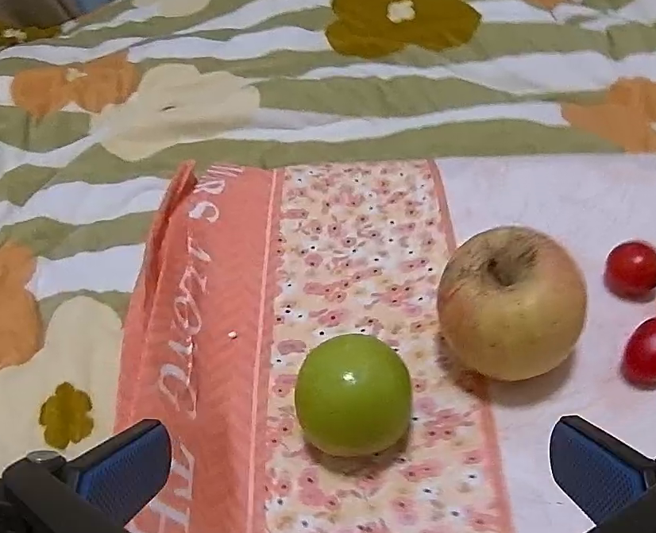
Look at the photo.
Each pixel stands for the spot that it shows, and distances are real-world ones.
**Question:** Distance, the spot at pixel 463,138 to the spot at pixel 208,144? Use a full sentence.
**Answer:** The distance separating the spot at pixel 463,138 and the spot at pixel 208,144 is roughly 34.2 centimeters.

**Question:** Distance, the spot at pixel 101,429 to the spot at pixel 309,38? Use a full sentence.
**Answer:** The distance separating the spot at pixel 101,429 and the spot at pixel 309,38 is roughly 71.5 centimeters.

**Question:** Distance, the spot at pixel 569,503 to the spot at pixel 25,319? Use a full sentence.
**Answer:** The distance separating the spot at pixel 569,503 and the spot at pixel 25,319 is roughly 59.8 centimeters.

**Question:** What's the distance to the spot at pixel 569,503 from the camera position? Use a full sentence.
**Answer:** The spot at pixel 569,503 is at a depth of 23.2 centimeters.

